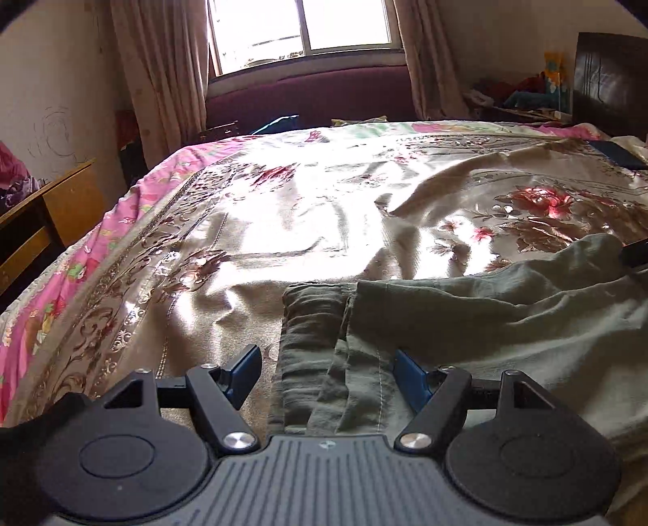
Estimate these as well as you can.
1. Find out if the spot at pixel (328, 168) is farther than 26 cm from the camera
Yes.
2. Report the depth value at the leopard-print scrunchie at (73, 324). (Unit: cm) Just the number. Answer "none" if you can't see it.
none
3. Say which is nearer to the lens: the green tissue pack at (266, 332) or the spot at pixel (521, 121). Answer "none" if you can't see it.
none
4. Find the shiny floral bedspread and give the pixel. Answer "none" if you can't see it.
(263, 226)
